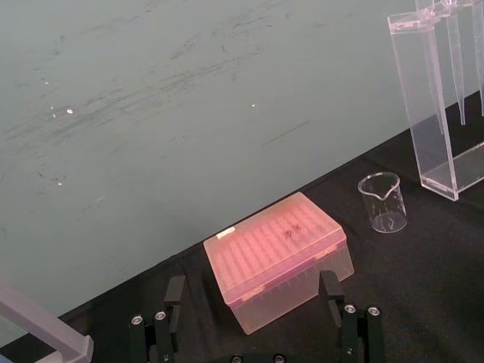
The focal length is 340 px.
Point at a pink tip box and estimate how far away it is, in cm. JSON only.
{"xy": [268, 259], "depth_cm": 30.1}
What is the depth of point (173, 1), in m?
0.569
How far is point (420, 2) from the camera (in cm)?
29.7
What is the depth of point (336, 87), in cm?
71.1
